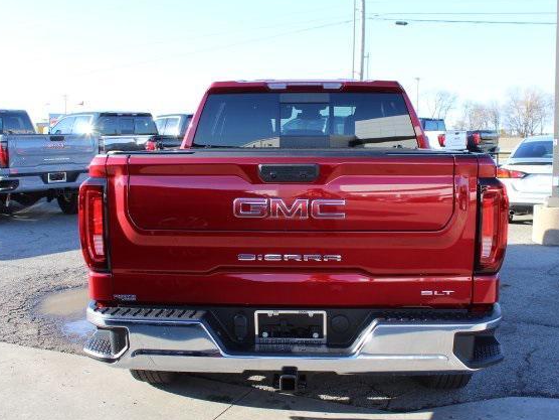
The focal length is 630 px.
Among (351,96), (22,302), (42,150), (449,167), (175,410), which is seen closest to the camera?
(449,167)

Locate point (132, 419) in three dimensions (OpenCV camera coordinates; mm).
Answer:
(-889, 1264, 3813)

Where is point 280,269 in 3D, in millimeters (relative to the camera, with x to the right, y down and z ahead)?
(3, 301, 3178)

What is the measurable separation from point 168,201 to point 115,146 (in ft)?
40.8

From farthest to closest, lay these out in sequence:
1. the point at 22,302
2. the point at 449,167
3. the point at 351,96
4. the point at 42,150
1. the point at 42,150
2. the point at 22,302
3. the point at 351,96
4. the point at 449,167

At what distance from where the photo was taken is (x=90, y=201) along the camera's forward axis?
127 inches

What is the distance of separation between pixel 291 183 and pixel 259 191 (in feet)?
0.53

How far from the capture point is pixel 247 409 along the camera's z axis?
3917 mm

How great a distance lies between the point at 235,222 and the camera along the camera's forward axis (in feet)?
10.3

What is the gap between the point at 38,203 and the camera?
14964 millimetres

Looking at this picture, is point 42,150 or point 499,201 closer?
point 499,201

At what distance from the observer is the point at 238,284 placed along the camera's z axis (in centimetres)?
321

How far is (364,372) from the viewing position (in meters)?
3.06

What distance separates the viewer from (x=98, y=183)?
10.5 feet

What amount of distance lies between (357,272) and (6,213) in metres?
11.8

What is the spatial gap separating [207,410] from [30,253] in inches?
229

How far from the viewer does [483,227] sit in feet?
10.2

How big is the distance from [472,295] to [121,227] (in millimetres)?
1814

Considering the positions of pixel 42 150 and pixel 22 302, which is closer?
pixel 22 302

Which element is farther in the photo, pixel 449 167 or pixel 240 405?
pixel 240 405

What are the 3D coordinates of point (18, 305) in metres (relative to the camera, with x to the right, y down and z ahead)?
(-2.56, 0.94, 6.23)

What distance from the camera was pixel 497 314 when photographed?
3.16 meters

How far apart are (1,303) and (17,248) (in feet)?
10.3
